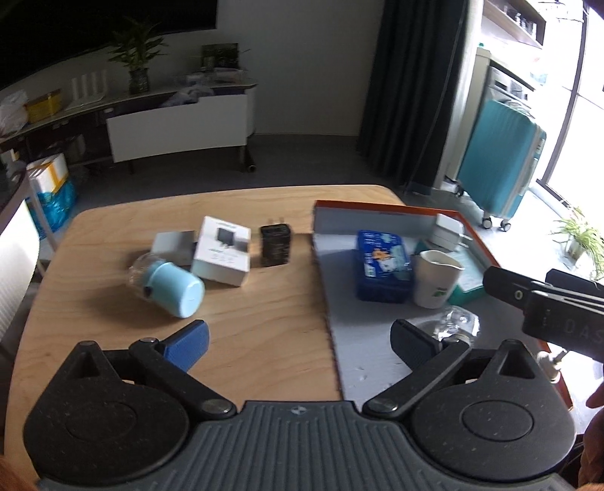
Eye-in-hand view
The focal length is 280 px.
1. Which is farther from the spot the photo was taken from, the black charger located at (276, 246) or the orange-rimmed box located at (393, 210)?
orange-rimmed box
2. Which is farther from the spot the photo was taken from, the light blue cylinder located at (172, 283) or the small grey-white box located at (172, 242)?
small grey-white box
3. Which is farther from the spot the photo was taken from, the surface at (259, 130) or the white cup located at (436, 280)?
surface at (259, 130)
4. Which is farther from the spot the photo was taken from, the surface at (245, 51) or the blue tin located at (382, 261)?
surface at (245, 51)
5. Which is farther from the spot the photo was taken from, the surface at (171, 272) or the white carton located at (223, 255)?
white carton located at (223, 255)
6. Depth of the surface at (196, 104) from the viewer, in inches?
36.7
